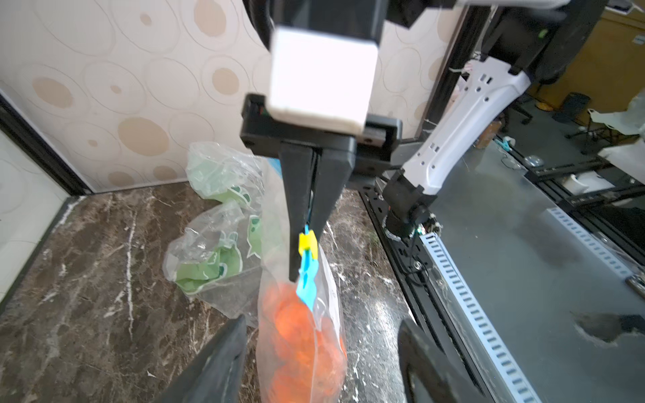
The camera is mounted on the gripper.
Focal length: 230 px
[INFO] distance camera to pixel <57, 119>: 0.50 meters
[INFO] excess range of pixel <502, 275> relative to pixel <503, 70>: 0.17 meters
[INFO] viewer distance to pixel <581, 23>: 0.25 meters
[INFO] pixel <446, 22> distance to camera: 0.55 meters
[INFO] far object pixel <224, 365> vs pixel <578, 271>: Pixel <578, 271>
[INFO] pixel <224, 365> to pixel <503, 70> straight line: 0.42 meters
